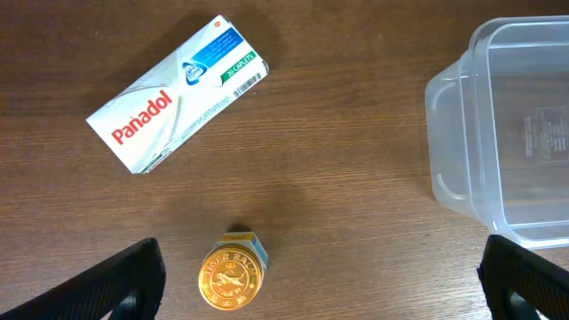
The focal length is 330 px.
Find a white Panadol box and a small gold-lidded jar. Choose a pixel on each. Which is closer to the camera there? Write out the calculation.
White Panadol box: at (149, 118), depth ≈ 22.7 cm
Small gold-lidded jar: at (235, 263), depth ≈ 20.4 cm
Depths: 20.4 < 22.7
Answer: small gold-lidded jar
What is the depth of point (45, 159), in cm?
24.4
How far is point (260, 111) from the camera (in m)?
0.266
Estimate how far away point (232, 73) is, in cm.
23.7
